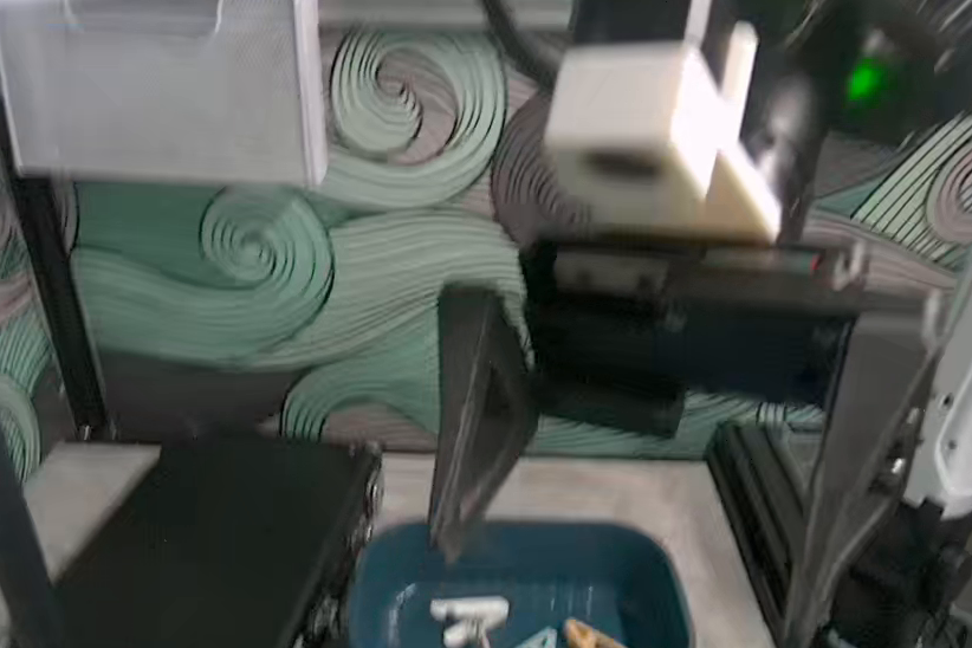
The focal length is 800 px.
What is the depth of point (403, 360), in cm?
89.2
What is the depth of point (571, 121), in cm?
17.5
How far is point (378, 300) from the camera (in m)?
0.860
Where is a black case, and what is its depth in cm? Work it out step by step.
Location: (206, 587)
Opposite edges: (76, 556), (344, 607)
Size in the image = √((344 - 76)² + (607 - 556)²) = 273 px
True size ≈ 21.7 cm
Distance = focal length × true size / size in the image = 800 × 21.7 / 273 = 63.6 cm
